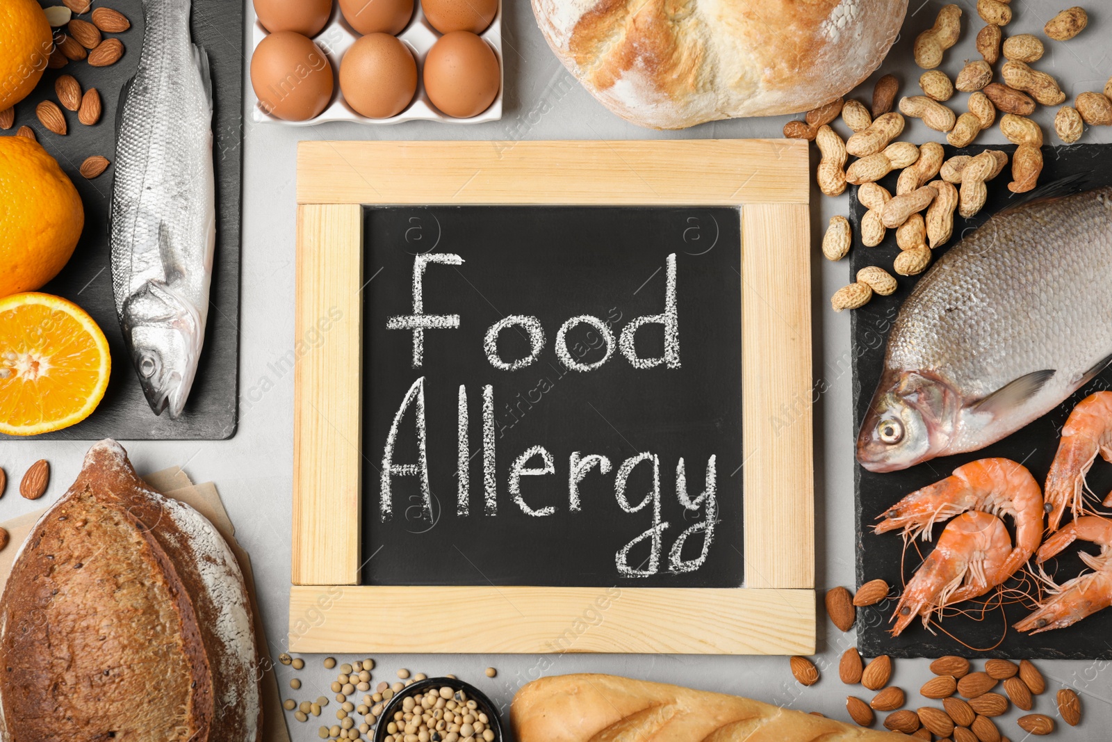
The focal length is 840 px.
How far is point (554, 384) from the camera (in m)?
0.486
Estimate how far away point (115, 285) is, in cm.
47.9
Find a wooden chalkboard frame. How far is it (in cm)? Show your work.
Location: (761, 380)
Edges: (294, 434), (810, 367)
Size in pixels = sqrt((810 - 294)**2 + (434 - 367)**2) = 520 px
Physical size ~ 29.6 cm
Depth = focal length * physical size / size in pixels = 840 * 29.6 / 520 = 47.8 cm
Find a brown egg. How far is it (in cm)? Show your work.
Location: (292, 77)
Edges: (270, 35), (313, 117)
Size in pixels = sqrt((313 - 270)**2 + (117 - 35)**2) = 93 px
Physical size ~ 5.1 cm
Depth = focal length * physical size / size in pixels = 840 * 5.1 / 93 = 46.1 cm
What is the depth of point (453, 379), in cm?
48.5
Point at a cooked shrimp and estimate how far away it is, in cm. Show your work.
Location: (976, 496)
Edges: (881, 517), (1041, 503)
Size in pixels = sqrt((1041 - 881)**2 + (517 - 503)**2) = 161 px
Physical size ~ 9.1 cm
Depth = focal length * physical size / size in pixels = 840 * 9.1 / 161 = 47.5 cm
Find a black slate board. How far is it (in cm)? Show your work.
Location: (553, 394)
Edges: (450, 584), (646, 211)
Size in pixels = sqrt((646 - 450)**2 + (584 - 211)**2) = 421 px
Physical size ~ 24.3 cm
Depth = focal length * physical size / size in pixels = 840 * 24.3 / 421 = 48.5 cm
